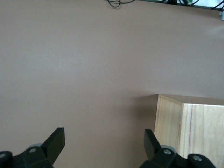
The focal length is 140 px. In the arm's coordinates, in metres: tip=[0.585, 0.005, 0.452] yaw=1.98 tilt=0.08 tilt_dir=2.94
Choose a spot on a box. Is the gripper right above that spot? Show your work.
Box: pixel (195, 130)
Going straight down, the gripper lands at: (106, 96)
Error right in the image ≈ 0.284 m
Error up in the image ≈ -0.092 m
Image right, in the arm's axes = (cos(yaw), sin(yaw)) = (cos(1.98), sin(1.98)) = (-0.398, 0.917)
Image up, in the arm's axes = (-sin(yaw), cos(yaw)) = (-0.917, -0.398)
Move = error right · image right + error up · image up = 0.284 · (-0.398, 0.917) + (-0.092) · (-0.917, -0.398) = (-0.029, 0.297) m
Goal = tip + move = (0.585, 0.005) + (-0.029, 0.297) = (0.556, 0.302) m
Distance to move = √((-0.029)² + 0.297²) = 0.298 m
Lined up (within 0.02 m)? 0.298 ≥ 0.02, so no
